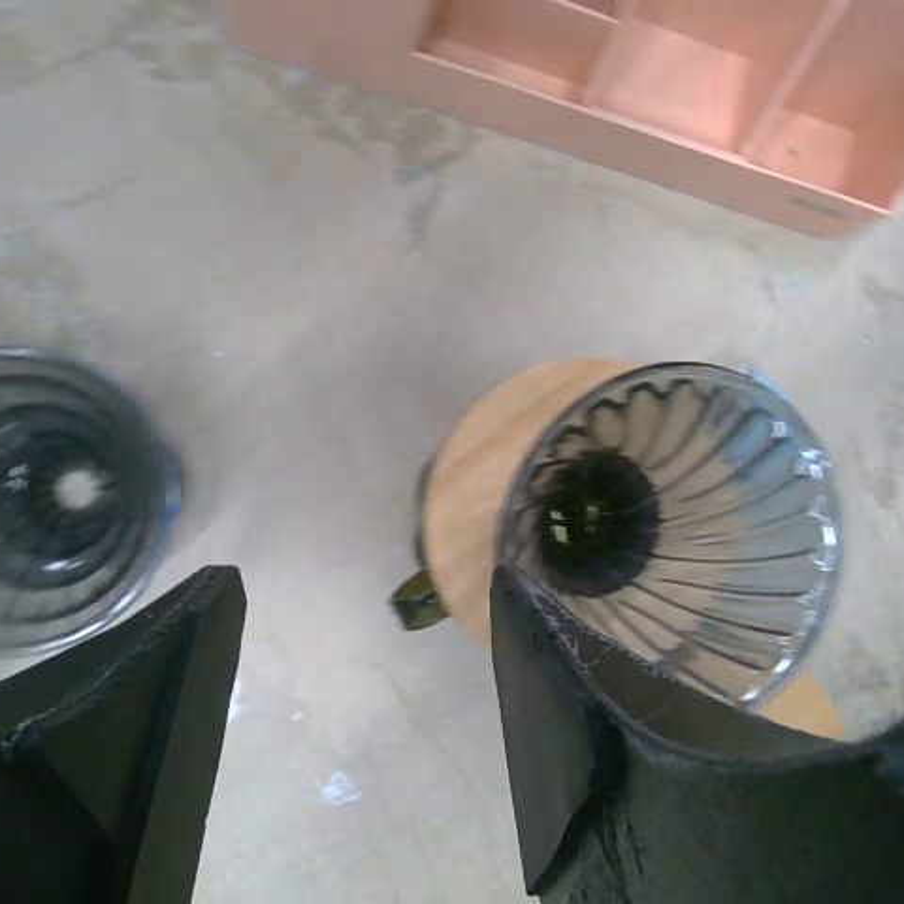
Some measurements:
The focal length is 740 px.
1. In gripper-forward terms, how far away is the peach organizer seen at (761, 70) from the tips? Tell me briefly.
28.3 cm ahead.
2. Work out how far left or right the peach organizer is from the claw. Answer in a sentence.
My estimate is 18.0 cm right.
